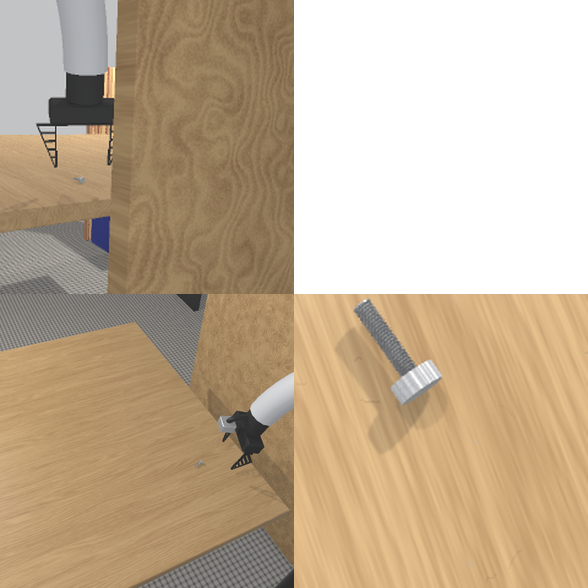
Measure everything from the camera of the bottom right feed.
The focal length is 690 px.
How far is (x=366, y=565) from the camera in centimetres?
16.5

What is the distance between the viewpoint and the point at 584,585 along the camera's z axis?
17.0cm

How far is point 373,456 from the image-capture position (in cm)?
16.8

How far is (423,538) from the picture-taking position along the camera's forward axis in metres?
0.167
